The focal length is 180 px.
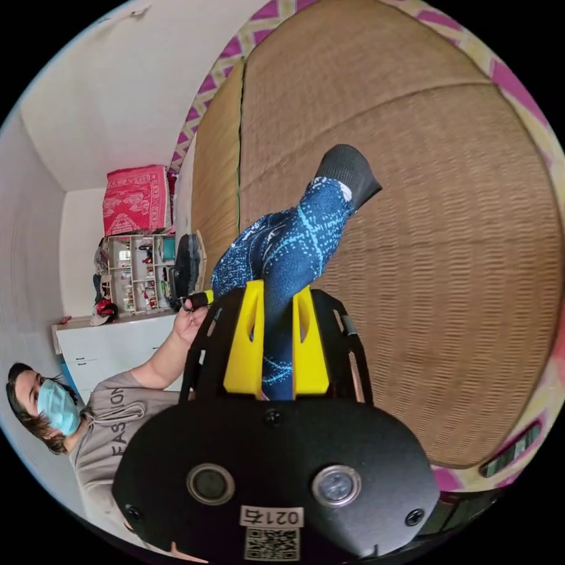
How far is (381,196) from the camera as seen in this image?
25.5cm

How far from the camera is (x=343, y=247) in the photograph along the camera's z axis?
32.8 cm

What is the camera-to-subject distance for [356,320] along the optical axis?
320mm

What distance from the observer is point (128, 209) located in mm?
1639

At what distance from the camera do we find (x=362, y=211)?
0.287 meters
